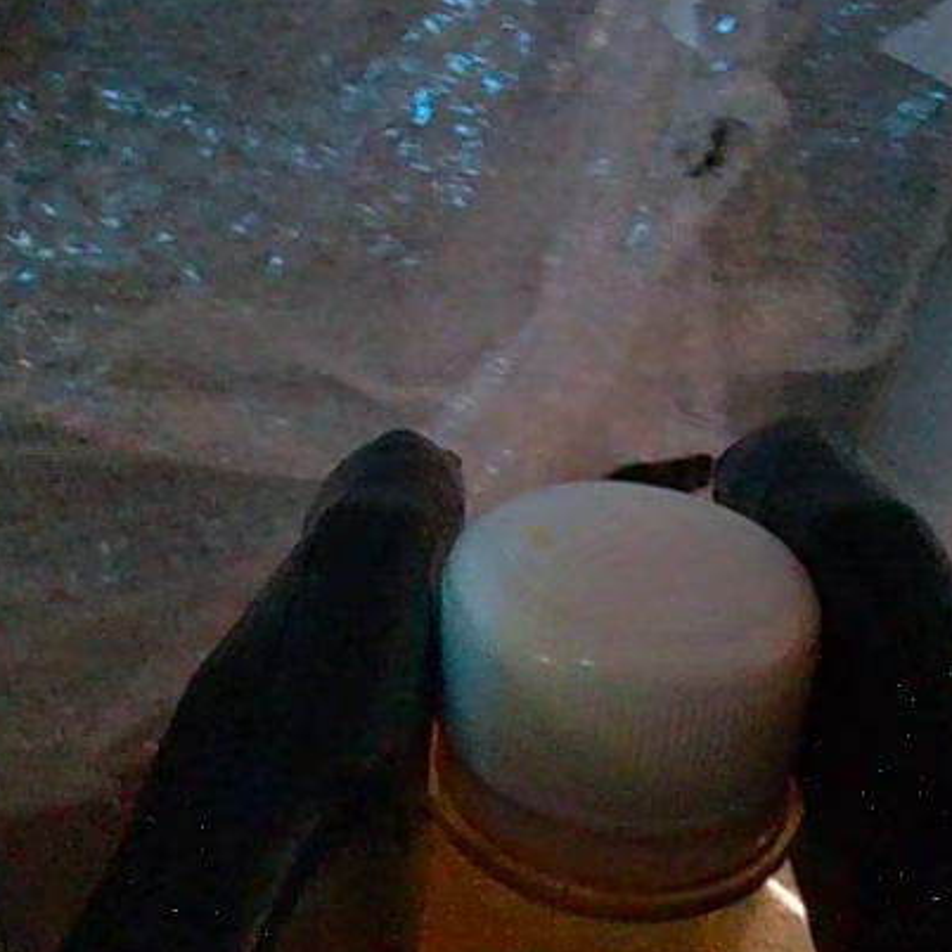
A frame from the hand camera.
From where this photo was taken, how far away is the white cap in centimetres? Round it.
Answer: approximately 6 cm
